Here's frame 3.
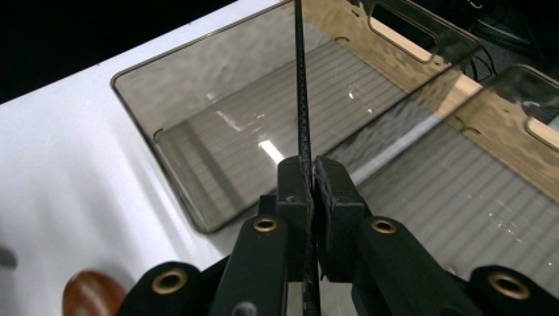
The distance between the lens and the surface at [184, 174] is 264 millimetres.
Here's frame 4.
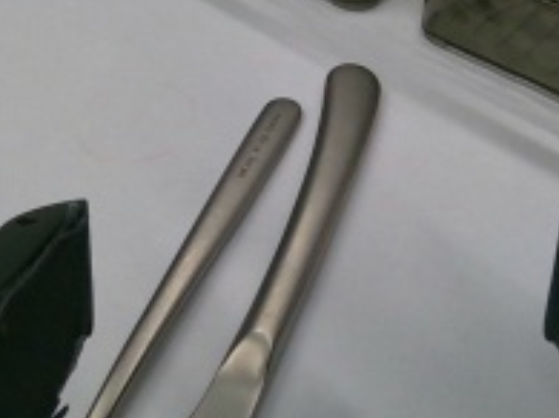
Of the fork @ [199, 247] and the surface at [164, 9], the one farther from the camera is the surface at [164, 9].
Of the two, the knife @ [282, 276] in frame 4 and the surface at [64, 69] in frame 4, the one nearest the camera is the knife @ [282, 276] in frame 4.
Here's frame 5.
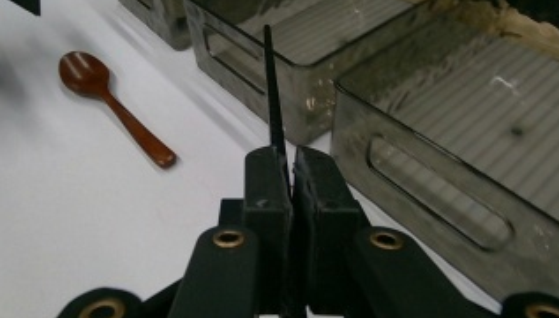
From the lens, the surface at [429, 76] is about 325 millimetres away.
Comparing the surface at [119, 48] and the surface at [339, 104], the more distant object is the surface at [119, 48].
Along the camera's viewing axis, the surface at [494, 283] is 213 millimetres out.
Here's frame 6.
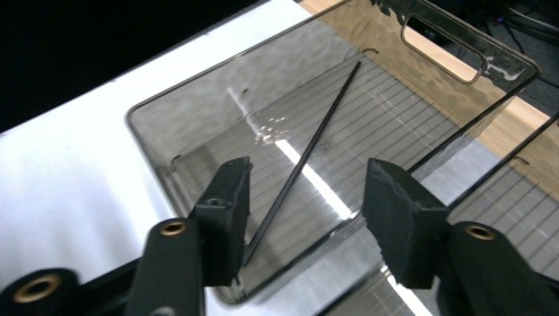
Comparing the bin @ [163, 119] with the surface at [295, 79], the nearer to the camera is the bin @ [163, 119].
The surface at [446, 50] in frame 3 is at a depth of 257 millimetres.
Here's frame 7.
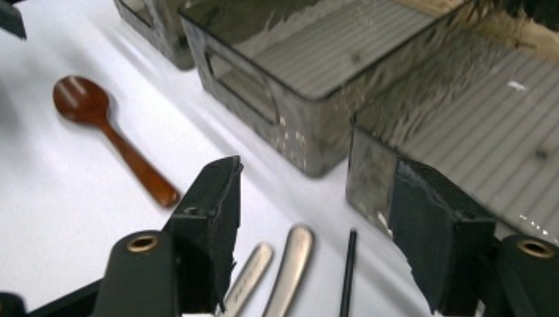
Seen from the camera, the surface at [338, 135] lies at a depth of 223 millimetres.
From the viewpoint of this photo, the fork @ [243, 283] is 202 millimetres away.
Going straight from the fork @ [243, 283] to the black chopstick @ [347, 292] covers 60 millimetres.
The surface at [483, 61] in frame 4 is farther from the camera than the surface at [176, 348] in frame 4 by 63 millimetres.
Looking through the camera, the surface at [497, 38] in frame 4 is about 202 millimetres away.
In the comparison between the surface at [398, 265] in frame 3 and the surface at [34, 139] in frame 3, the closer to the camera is the surface at [398, 265] in frame 3.
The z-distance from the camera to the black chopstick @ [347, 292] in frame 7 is 193 millimetres.
